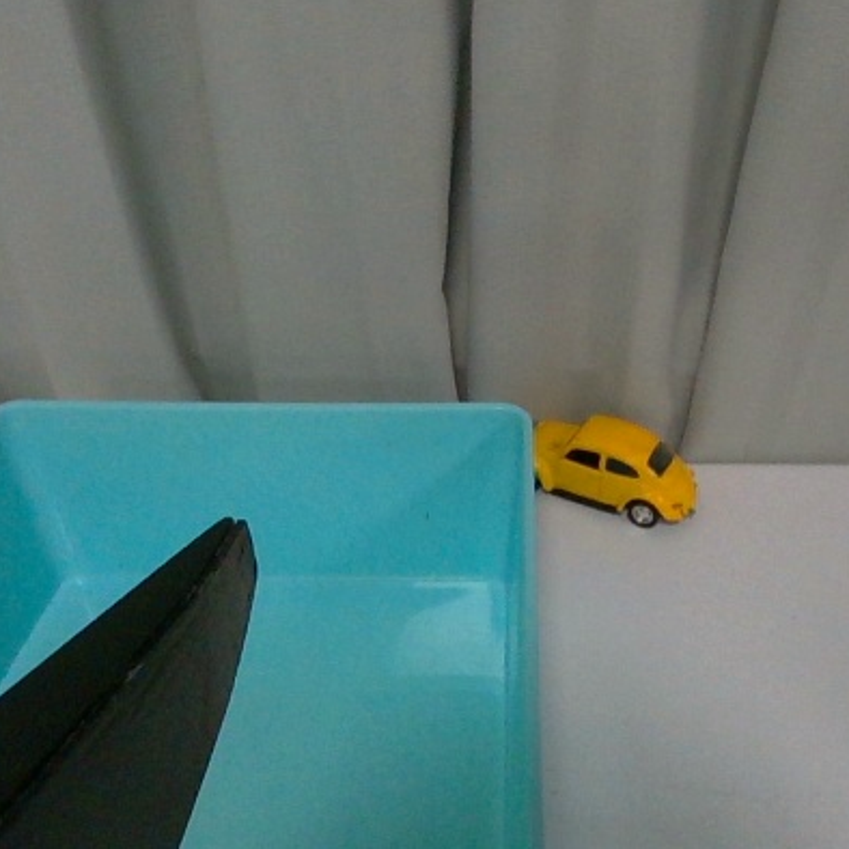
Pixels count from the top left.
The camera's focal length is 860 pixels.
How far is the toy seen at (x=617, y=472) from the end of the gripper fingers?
360 millimeters
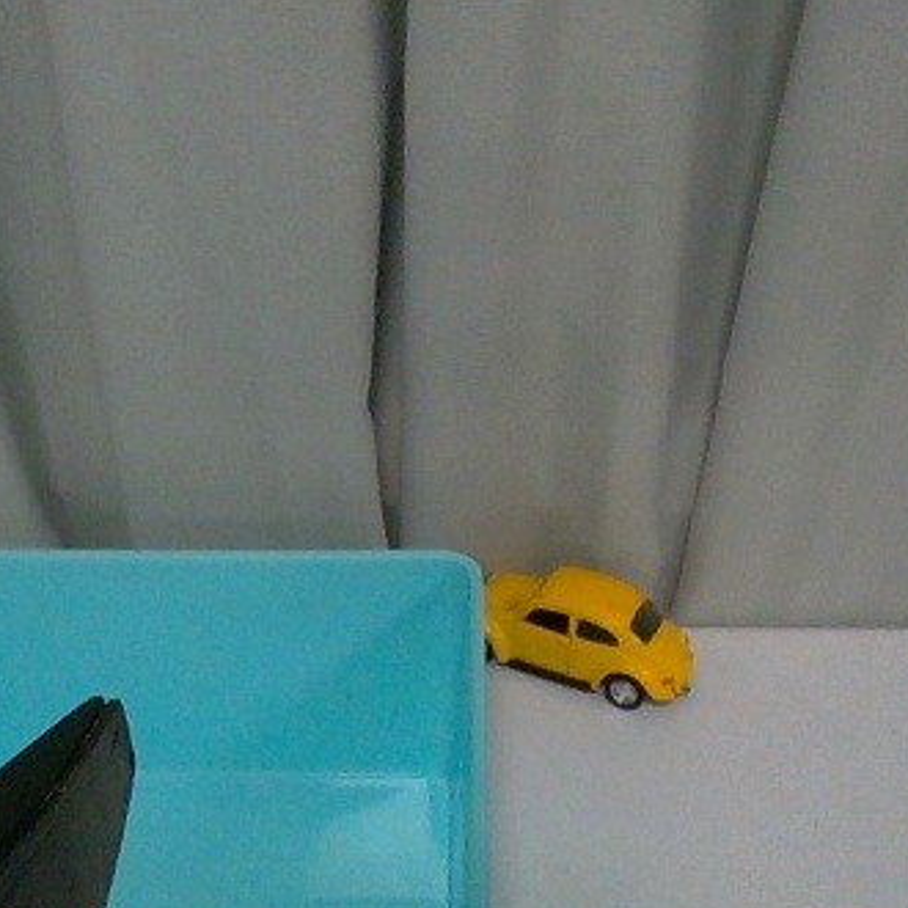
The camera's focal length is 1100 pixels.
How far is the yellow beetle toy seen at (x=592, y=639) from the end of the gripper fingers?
360 millimeters
